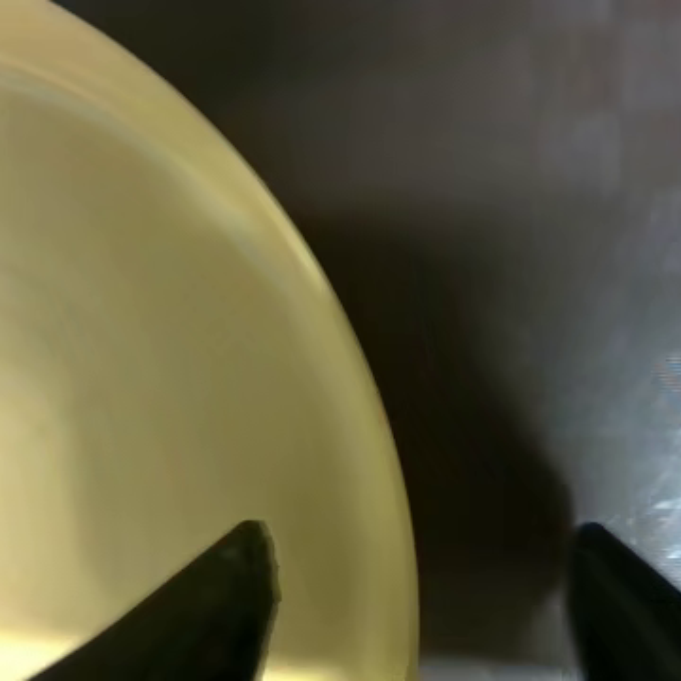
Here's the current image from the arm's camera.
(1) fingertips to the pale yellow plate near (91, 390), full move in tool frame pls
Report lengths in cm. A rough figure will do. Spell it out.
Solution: Left by six centimetres, up by two centimetres, forward by two centimetres.
